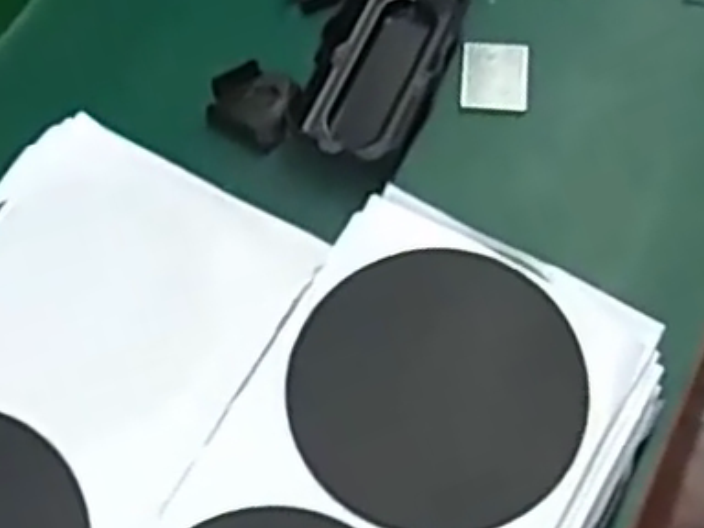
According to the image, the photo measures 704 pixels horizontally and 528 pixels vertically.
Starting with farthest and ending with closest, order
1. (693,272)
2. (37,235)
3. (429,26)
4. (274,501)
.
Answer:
(429,26) > (693,272) > (37,235) > (274,501)

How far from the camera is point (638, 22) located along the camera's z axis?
0.511 meters

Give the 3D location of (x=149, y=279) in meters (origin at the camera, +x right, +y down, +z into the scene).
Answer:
(-0.067, 0.005, 0.383)

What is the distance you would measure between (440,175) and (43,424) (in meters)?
0.215

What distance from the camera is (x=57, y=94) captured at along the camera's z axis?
0.531 metres

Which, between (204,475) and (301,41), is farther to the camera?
(301,41)

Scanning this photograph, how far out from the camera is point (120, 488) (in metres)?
0.355

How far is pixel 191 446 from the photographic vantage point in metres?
0.360

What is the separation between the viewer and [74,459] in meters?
0.358

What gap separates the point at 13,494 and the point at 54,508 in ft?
0.044

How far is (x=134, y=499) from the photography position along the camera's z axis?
0.354 metres

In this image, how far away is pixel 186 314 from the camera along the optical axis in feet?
1.238

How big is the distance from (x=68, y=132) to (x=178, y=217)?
5.5cm

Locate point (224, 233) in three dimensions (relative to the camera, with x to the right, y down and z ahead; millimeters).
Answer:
(-43, -10, 391)

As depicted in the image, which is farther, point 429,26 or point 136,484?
point 429,26

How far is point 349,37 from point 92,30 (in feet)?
0.409

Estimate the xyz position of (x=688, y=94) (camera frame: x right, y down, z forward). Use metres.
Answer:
(0.147, -0.074, 0.487)

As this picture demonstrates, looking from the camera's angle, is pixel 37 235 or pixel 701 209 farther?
pixel 701 209

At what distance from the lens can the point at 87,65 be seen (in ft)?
1.761

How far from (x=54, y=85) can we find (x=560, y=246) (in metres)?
0.244

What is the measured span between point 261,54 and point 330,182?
0.081 m

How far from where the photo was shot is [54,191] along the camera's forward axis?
39.7 cm

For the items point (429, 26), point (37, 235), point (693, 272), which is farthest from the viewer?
point (429, 26)
